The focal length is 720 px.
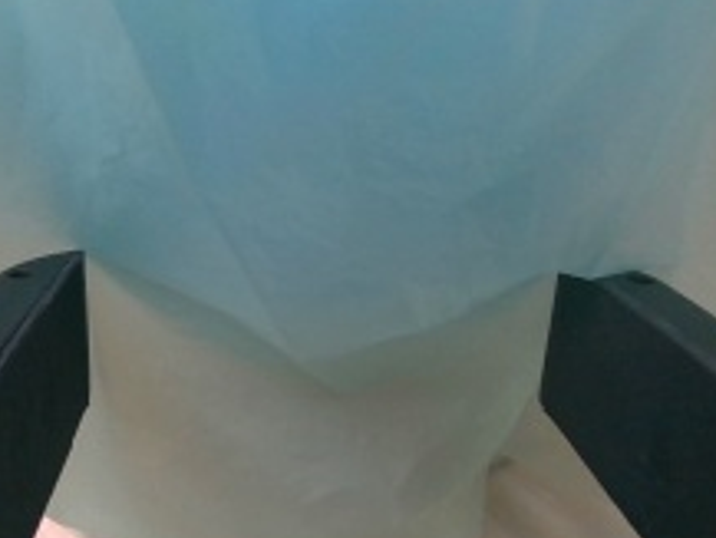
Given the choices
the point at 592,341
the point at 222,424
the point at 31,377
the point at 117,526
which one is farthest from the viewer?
the point at 117,526

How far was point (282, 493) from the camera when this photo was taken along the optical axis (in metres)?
0.128

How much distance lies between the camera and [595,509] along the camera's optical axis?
6.51 inches

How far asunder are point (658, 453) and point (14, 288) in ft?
0.247

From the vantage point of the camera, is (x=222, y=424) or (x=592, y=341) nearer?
(x=592, y=341)

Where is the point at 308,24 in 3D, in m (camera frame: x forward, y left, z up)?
(0.077, 0.006, 0.027)

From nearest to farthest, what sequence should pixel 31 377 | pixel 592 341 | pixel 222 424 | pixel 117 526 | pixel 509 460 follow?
pixel 31 377, pixel 592 341, pixel 222 424, pixel 117 526, pixel 509 460

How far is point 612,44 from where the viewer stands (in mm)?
83

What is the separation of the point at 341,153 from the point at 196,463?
0.225ft

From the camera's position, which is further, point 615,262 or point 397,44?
point 615,262

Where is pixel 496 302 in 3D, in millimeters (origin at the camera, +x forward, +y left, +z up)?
(101, -18, -4)

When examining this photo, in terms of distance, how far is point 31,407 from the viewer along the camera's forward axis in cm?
7.5

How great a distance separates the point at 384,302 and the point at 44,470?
1.86 inches

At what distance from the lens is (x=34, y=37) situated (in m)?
0.080

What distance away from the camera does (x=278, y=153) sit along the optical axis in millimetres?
87

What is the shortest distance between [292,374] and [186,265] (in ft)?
0.086

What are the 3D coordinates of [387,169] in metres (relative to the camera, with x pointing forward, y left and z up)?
(0.088, -0.003, 0.012)

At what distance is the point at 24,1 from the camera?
78 millimetres

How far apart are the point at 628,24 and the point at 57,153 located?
0.068 m

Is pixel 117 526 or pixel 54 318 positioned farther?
pixel 117 526

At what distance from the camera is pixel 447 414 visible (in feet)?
0.396

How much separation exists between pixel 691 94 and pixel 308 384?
0.064 metres

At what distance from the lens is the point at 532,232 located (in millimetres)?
95
